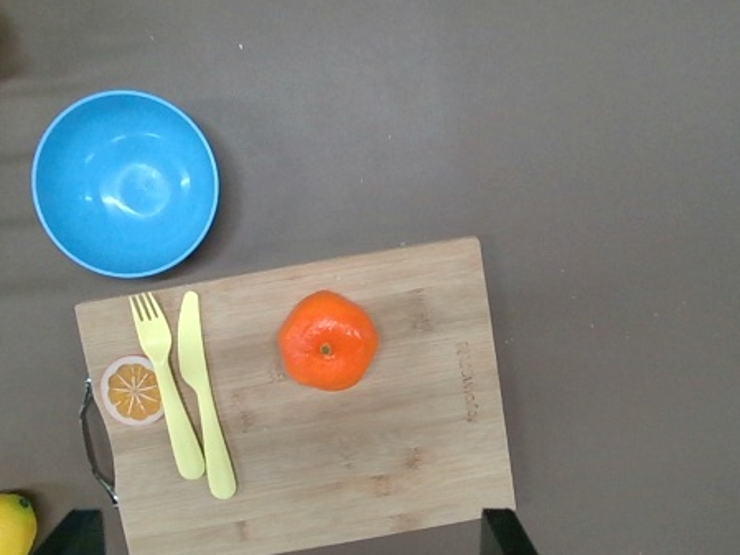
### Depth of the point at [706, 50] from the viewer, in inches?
That's 20.9 in.

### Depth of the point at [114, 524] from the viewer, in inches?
That's 20.9 in.

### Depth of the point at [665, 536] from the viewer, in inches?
That's 22.6 in.

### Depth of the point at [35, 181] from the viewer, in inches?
That's 17.4 in.

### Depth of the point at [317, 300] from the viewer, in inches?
That's 18.7 in.

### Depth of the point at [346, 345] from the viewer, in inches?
That's 18.1 in.

